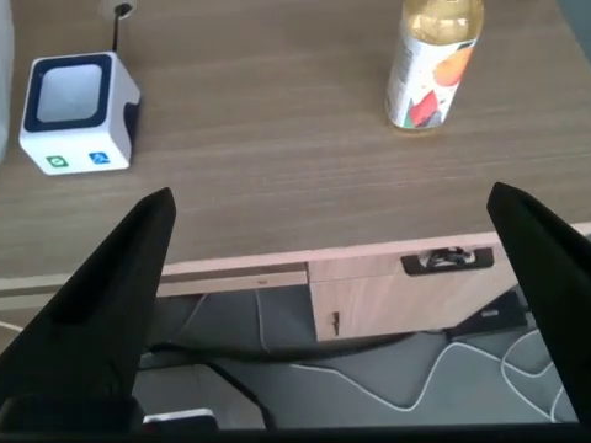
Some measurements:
- Can you tell how far the scanner at (x=78, y=113) is from the camera?
(1) 1675 mm (2) 405 mm (3) 824 mm
- (2)
- Please verify whether the lens is less than 700 mm from the spot at (x=309, y=105).
(1) Yes (2) No
- (1)
- How do the spot at (x=387, y=132) and the spot at (x=518, y=327) compare, which is closer to the camera?
(1) the spot at (x=518, y=327) (2) the spot at (x=387, y=132)
- (2)
- is the spot at (x=238, y=128) nearer to camera compared to the spot at (x=504, y=368)
(1) Yes (2) No
- (1)
- i need the depth for the spot at (x=530, y=375)
(1) 213 mm (2) 467 mm (3) 1028 mm
- (3)
